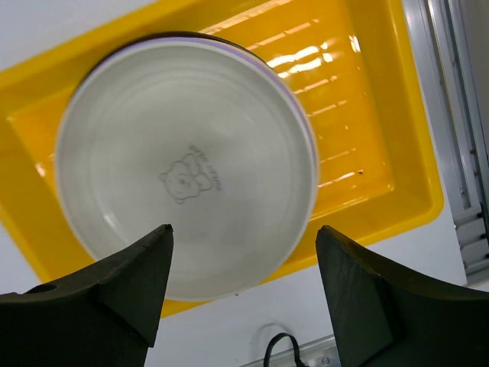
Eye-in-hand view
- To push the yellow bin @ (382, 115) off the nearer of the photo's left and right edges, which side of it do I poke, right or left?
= left
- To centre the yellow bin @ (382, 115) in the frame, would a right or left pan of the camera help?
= right
